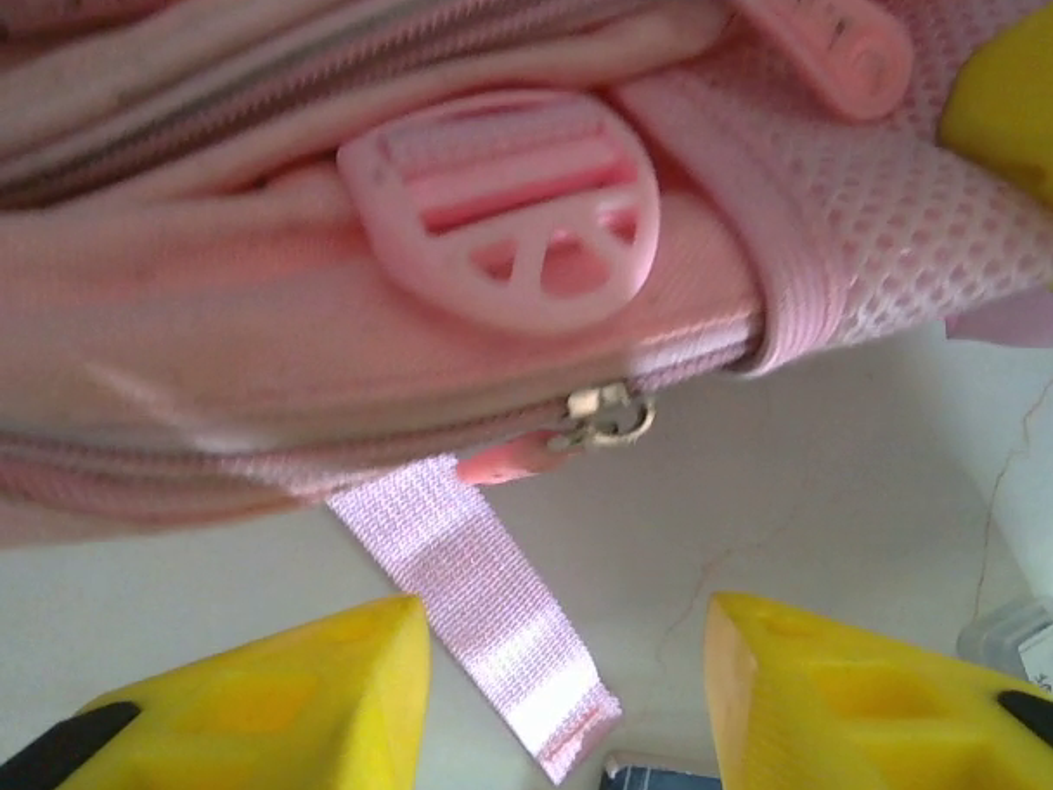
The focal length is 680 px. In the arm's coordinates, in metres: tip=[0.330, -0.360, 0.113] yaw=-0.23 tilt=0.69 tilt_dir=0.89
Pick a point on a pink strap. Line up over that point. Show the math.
Pink strap: at (428, 527)
Going straight down, the gripper lands at: (447, 562)
Offset right in the picture ≈ -0.005 m
Offset up in the picture ≈ 0.010 m
Picture right, in the arm's axes = (cos(yaw), sin(yaw)) = (cos(-0.23), sin(-0.23)) = (0.974, -0.228)
Picture up, in the arm's axes = (-sin(yaw), cos(yaw)) = (0.228, 0.974)
Move = offset right × picture right + offset up × picture up = -0.005 × (0.974, -0.228) + 0.010 × (0.228, 0.974) = (-0.003, 0.011) m
Goal = tip + move = (0.330, -0.360) + (-0.003, 0.011) = (0.327, -0.349) m
Length of the move = √((-0.003)² + 0.011²) = 0.011 m
Lined up to begin with (within 0.02 m)? 0.011 < 0.02, so yes
